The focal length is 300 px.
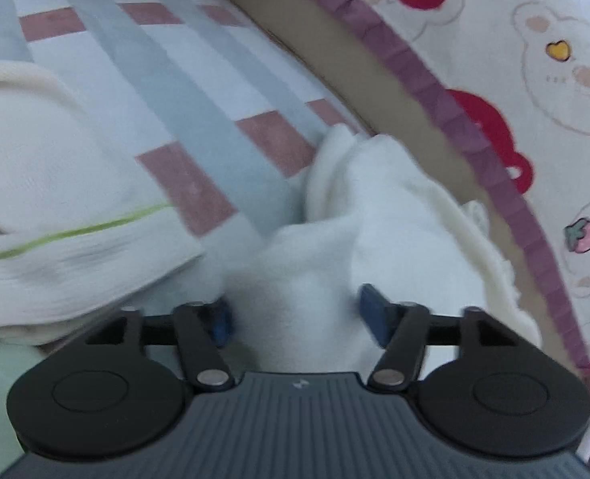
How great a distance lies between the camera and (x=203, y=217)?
0.179 metres

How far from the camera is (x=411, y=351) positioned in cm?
7.2

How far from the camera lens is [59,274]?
99 millimetres

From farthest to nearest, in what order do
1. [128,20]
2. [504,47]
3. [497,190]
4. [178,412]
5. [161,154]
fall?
[497,190] → [504,47] → [128,20] → [161,154] → [178,412]

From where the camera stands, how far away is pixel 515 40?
0.257m

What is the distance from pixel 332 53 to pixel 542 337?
0.674 m

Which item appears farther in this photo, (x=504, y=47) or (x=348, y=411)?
(x=504, y=47)

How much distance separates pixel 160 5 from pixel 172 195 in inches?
12.58

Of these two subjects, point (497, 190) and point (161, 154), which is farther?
point (497, 190)

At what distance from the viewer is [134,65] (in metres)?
0.204

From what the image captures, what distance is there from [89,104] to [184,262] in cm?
14.0

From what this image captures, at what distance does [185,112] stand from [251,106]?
78mm

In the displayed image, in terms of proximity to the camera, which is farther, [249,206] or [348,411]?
[249,206]

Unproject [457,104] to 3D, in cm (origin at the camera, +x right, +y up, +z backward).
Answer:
(22.9, 18.8, -34.8)

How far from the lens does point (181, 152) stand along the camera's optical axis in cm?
19.3

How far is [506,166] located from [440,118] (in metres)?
0.125

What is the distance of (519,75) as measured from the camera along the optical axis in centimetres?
28.1

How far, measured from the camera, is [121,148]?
0.162m

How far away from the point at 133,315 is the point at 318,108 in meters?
0.342

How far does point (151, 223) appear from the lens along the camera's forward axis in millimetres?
149

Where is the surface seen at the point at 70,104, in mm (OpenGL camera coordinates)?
(-153, 89, -145)

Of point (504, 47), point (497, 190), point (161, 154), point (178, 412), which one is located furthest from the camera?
point (497, 190)

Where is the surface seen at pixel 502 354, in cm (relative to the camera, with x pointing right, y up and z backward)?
(5.4, -3.1, -6.2)
